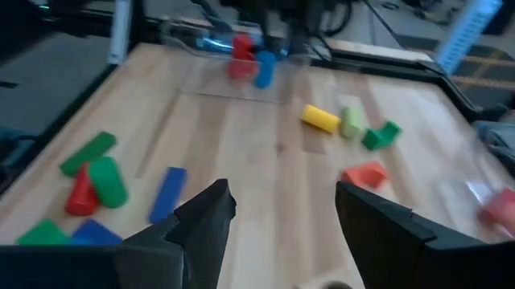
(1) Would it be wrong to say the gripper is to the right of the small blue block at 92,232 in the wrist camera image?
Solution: no
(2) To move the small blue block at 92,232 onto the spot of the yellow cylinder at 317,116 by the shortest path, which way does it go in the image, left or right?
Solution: right
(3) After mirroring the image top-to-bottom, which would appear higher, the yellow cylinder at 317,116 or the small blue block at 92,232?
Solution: the small blue block
